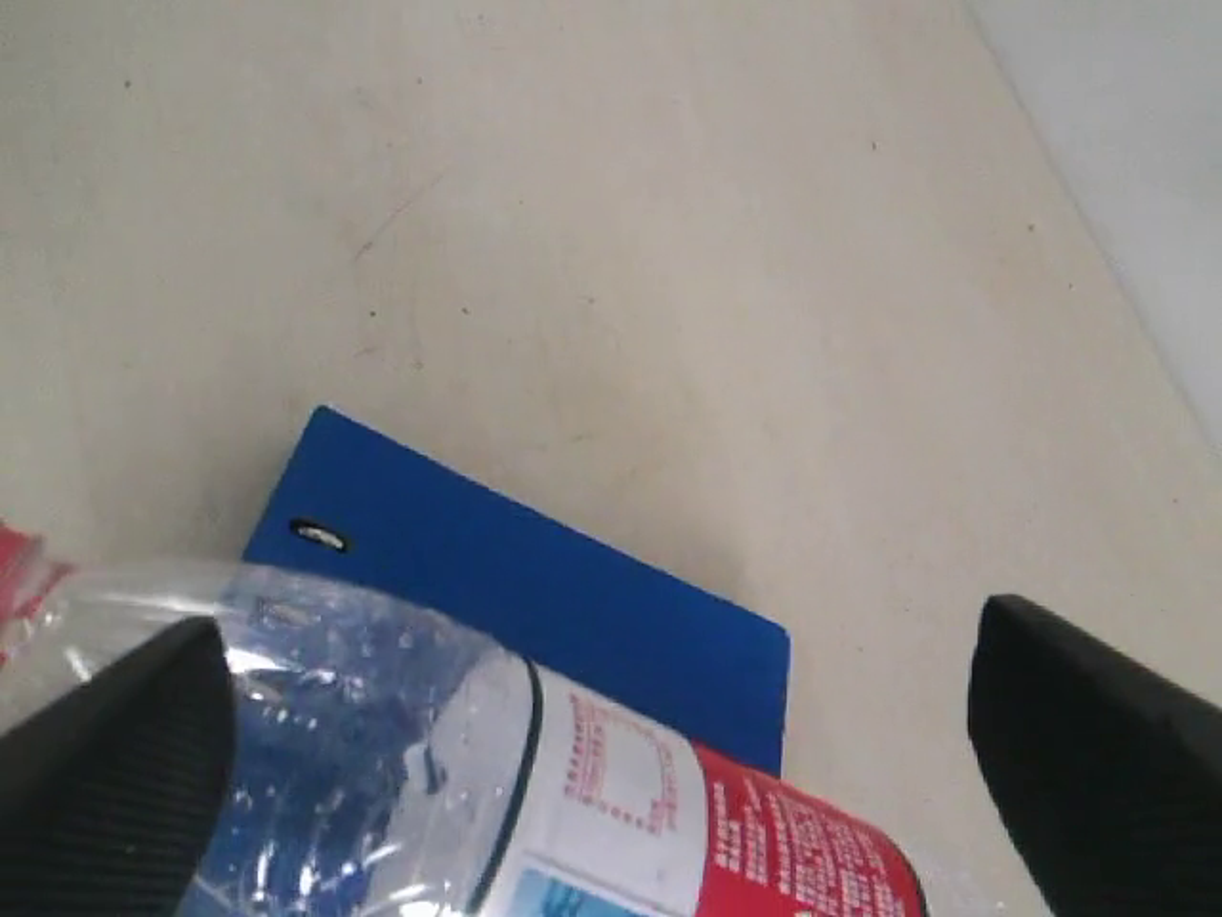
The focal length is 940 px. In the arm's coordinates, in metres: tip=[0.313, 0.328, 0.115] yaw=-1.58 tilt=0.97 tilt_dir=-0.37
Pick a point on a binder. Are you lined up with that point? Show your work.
Binder: pixel (575, 575)
Going straight down, the gripper lands at: (470, 734)
Error right in the picture ≈ 0.048 m
Error up in the picture ≈ 0.056 m
Picture right, in the arm's axes = (cos(yaw), sin(yaw)) = (cos(-1.58), sin(-1.58)) = (-0.009, -1.000)
Picture up, in the arm's axes = (-sin(yaw), cos(yaw)) = (1.000, -0.009)
Move = error right × picture right + error up × picture up = 0.048 × (-0.009, -1.000) + 0.056 × (1.000, -0.009) = (0.056, -0.049) m
Goal = tip + move = (0.313, 0.328) + (0.056, -0.049) = (0.369, 0.279) m
Length of the move = √(0.056² + (-0.049)²) = 0.074 m
Lined up (within 0.02 m)? 0.074 ≥ 0.02, so no
